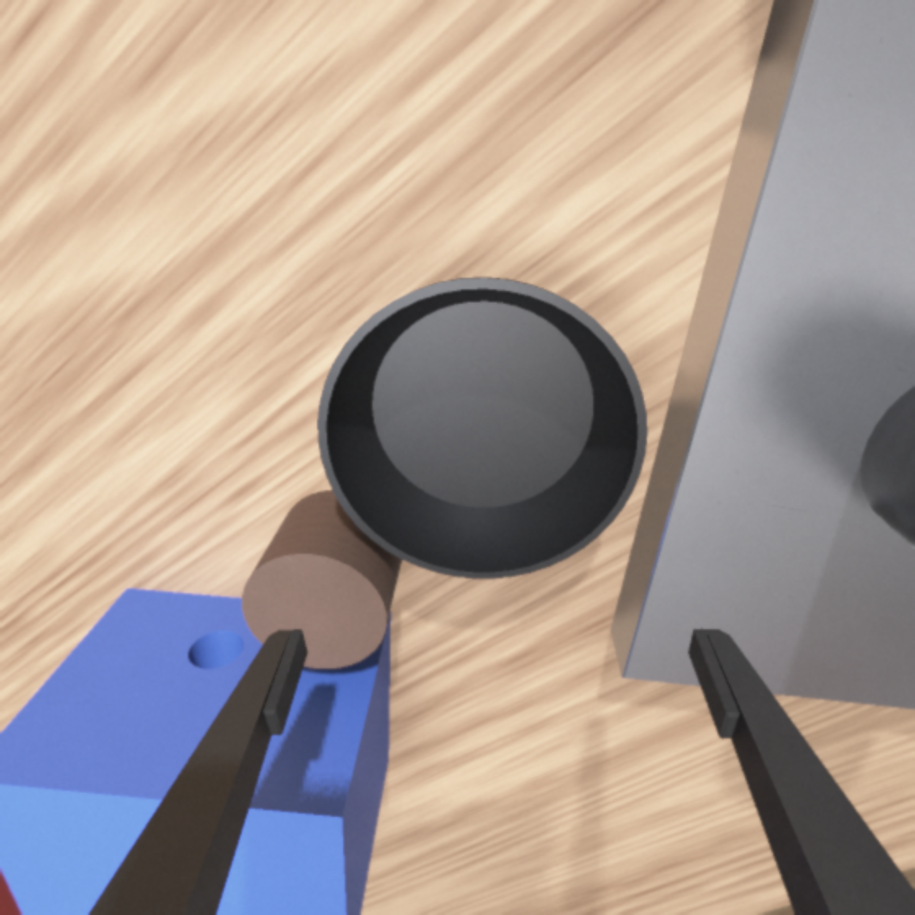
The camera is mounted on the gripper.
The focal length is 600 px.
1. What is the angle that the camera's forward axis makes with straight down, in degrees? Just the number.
26
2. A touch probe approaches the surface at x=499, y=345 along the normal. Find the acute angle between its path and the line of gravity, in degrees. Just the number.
0
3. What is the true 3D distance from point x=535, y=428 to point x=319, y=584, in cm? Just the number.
6
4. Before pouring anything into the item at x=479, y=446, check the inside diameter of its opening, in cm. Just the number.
6
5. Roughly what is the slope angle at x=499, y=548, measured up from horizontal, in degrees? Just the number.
73
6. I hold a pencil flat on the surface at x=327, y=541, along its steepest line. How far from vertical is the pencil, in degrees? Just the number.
0
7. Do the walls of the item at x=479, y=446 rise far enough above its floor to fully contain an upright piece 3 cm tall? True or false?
false
